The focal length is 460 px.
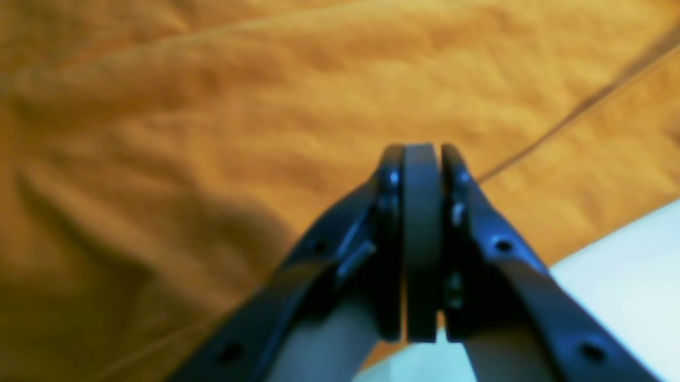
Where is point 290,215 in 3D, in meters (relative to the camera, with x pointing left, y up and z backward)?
(0.016, -0.008, -0.160)

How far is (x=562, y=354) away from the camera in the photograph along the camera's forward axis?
0.057m

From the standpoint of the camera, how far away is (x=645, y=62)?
0.176 m

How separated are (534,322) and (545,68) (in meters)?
0.143

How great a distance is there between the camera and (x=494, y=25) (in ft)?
0.598

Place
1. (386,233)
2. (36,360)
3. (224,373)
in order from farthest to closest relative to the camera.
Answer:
(36,360) > (386,233) > (224,373)

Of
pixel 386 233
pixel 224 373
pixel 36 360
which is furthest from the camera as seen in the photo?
pixel 36 360

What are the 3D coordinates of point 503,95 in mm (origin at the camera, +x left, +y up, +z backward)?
(-64, 37, -173)

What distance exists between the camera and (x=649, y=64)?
164mm

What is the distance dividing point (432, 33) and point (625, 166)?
0.091 metres

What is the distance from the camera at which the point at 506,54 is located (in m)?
0.179

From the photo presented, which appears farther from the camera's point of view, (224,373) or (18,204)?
(18,204)

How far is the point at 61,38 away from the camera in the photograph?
183 millimetres

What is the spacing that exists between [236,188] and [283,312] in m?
0.097

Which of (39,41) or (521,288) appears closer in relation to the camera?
(521,288)

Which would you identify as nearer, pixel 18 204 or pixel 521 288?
pixel 521 288

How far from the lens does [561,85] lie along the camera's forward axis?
0.569ft

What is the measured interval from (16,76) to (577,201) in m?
0.200

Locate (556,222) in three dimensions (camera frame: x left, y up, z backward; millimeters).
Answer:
(-76, -11, -152)

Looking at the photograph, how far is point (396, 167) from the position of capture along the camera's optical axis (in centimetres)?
10.8

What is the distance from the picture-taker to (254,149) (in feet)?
0.552

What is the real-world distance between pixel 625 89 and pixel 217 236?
0.158m

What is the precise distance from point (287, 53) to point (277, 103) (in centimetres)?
2.1
